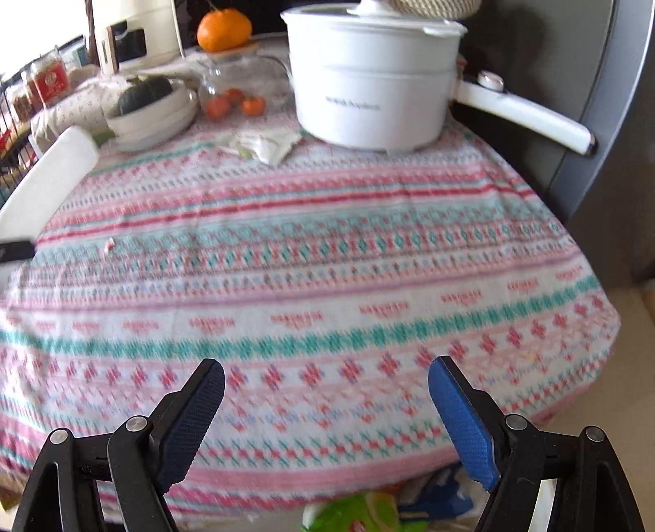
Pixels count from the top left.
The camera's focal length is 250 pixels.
- Find the white electric pot and give the pixel.
- (369, 94)
- is there a crumpled pale wrapper here
- Yes.
